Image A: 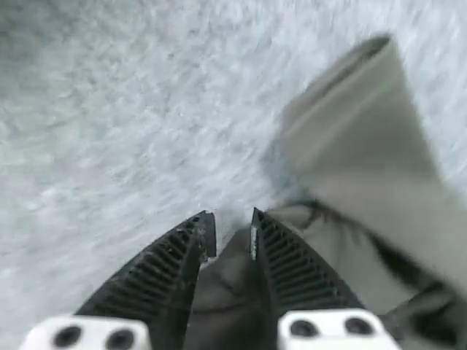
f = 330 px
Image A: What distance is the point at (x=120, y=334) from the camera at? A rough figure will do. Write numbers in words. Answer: seventy-four millimetres
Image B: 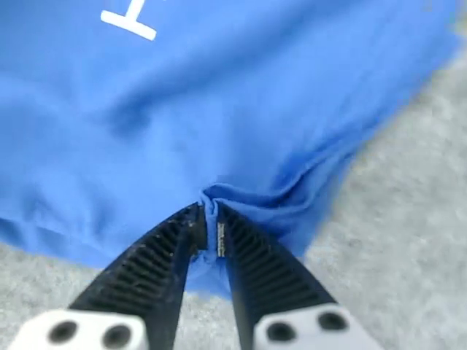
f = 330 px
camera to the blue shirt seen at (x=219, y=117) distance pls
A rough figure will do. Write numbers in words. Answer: one hundred thirty millimetres
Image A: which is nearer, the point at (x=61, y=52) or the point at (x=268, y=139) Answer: the point at (x=61, y=52)
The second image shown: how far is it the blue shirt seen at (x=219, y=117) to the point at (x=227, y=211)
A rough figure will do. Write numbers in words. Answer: thirty-seven millimetres
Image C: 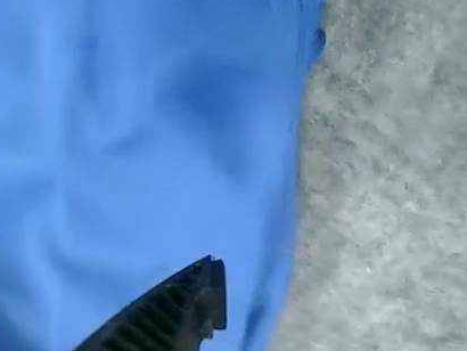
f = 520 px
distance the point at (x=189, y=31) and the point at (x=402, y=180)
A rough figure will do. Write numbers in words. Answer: eighty millimetres
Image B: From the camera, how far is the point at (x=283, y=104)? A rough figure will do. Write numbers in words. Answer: one hundred twenty-eight millimetres
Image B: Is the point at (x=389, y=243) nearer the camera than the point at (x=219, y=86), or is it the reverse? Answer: the point at (x=219, y=86)
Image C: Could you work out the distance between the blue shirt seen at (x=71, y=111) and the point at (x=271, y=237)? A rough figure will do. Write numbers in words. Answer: seventy-five millimetres
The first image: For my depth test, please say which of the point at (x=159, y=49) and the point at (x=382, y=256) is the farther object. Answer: the point at (x=382, y=256)
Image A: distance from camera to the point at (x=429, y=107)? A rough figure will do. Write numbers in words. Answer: one hundred forty-nine millimetres
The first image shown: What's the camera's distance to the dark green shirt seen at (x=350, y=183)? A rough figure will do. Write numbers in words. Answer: one hundred thirty-eight millimetres
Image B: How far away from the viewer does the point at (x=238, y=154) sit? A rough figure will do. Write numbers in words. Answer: one hundred thirty-three millimetres
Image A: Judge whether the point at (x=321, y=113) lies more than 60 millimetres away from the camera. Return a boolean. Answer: true
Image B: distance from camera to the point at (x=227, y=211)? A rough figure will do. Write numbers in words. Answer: one hundred twenty-four millimetres
